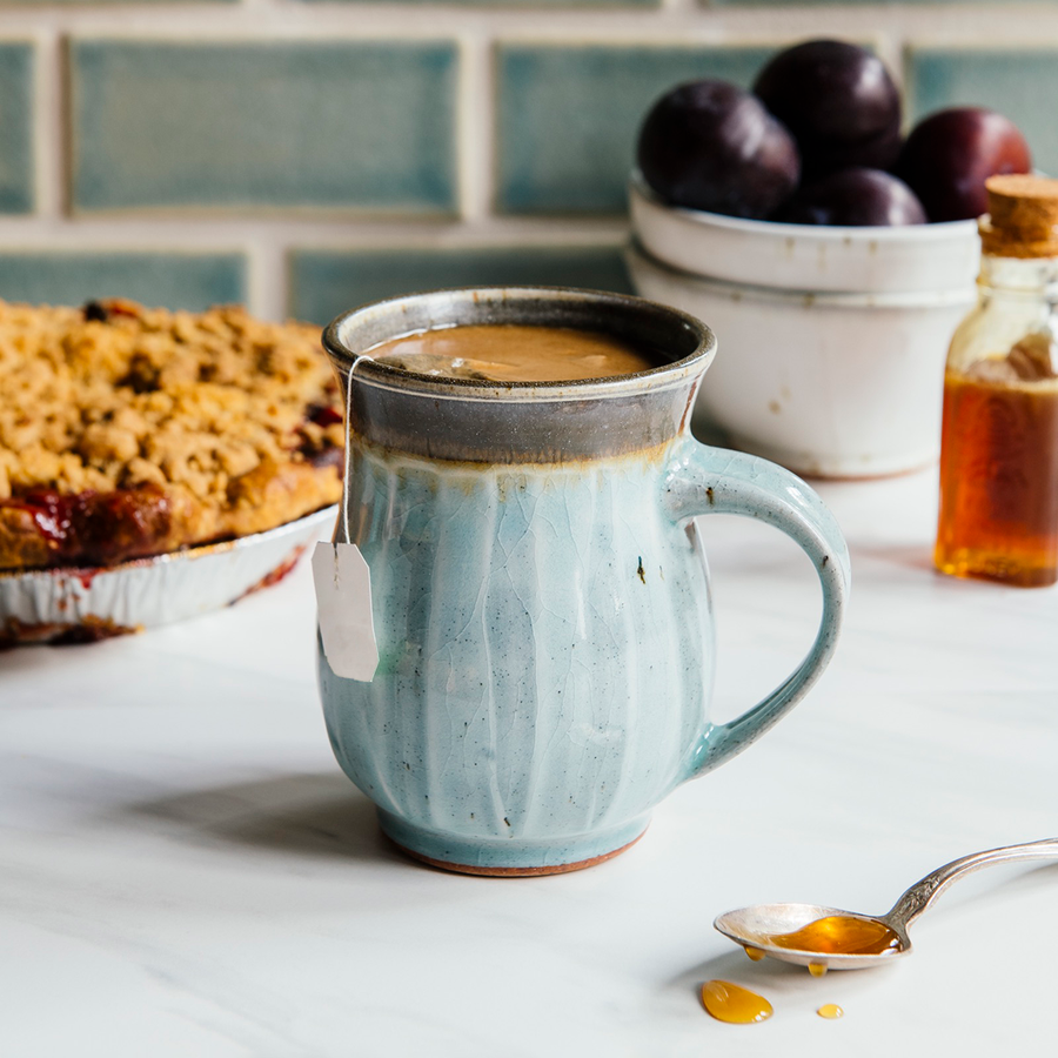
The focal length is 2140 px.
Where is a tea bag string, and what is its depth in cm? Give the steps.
Location: (349, 437)
Edge pixels: (345, 541), (359, 353)
Size in the image = sqrt((359 - 345)^2 + (541 - 353)^2) = 189 px
True size: about 4.0 cm
Depth = focal length * true size / size in the image = 2140 * 4.0 / 189 = 45.3 cm
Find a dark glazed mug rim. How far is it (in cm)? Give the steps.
Location: (520, 310)
Edge pixels: (322, 339), (714, 342)
Size in the image = sqrt((714 - 322)^2 + (342 - 339)^2) = 392 px
True size: about 9.0 cm
Depth = focal length * true size / size in the image = 2140 * 9.0 / 392 = 49.1 cm
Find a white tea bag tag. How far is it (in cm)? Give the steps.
Location: (346, 610)
Edge pixels: (334, 543), (359, 680)
Size in the image = sqrt((359 - 334)^2 + (680 - 543)^2) = 139 px
True size: about 3.0 cm
Depth = focal length * true size / size in the image = 2140 * 3.0 / 139 = 46.2 cm
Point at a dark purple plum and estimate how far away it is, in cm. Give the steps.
Location: (717, 151)
Edge pixels: (643, 121), (796, 182)
Size in the image = sqrt((796 - 643)^2 + (182 - 121)^2) = 165 px
True size: about 5.4 cm
Depth = focal length * true size / size in the image = 2140 * 5.4 / 165 = 70.0 cm
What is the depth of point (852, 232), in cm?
68.4
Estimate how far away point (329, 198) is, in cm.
84.3
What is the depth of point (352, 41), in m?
0.82
